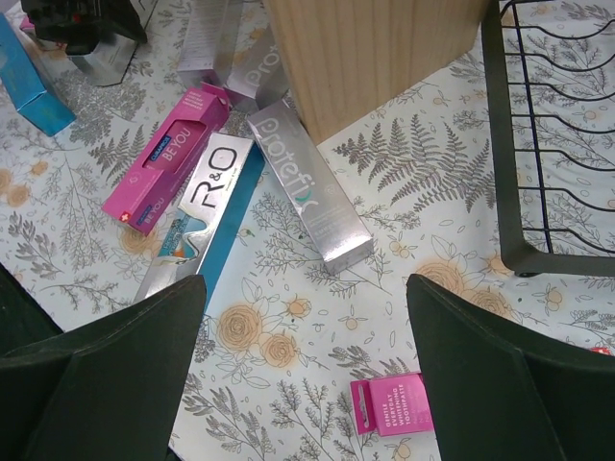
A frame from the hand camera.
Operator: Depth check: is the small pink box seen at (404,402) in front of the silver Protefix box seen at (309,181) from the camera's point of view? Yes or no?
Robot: Yes
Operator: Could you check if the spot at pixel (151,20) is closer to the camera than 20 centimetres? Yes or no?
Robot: No
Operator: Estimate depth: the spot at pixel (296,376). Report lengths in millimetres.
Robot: 306 millimetres
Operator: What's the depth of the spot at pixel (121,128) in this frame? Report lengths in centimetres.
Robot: 43.9 centimetres
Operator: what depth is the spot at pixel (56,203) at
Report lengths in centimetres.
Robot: 41.6 centimetres
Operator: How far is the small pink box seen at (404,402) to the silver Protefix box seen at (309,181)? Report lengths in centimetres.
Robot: 18.5 centimetres
